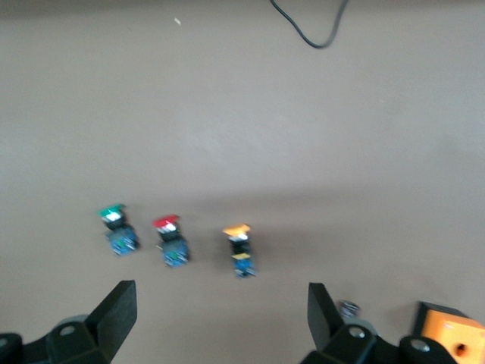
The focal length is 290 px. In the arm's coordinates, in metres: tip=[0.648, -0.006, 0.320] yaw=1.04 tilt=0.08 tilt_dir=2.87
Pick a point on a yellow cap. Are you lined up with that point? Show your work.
Yellow cap: at (239, 229)
Spot straight below the gripper: (240, 211)
Error right in the picture ≈ 0.000 m
Error up in the picture ≈ -0.024 m
Picture right, in the arm's axes = (cos(yaw), sin(yaw)) = (cos(1.04), sin(1.04)) = (0.506, 0.862)
Picture up, in the arm's axes = (-sin(yaw), cos(yaw)) = (-0.862, 0.506)
Move = error right × picture right + error up × picture up = 0.000 × (0.506, 0.862) + (-0.024) × (-0.862, 0.506) = (0.021, -0.012) m
Goal = tip + move = (0.648, -0.006) + (0.021, -0.012) = (0.669, -0.018) m
Length of the move = √(0.021² + (-0.012)²) = 0.024 m
Lined up (within 0.02 m)? 0.024 ≥ 0.02, so no
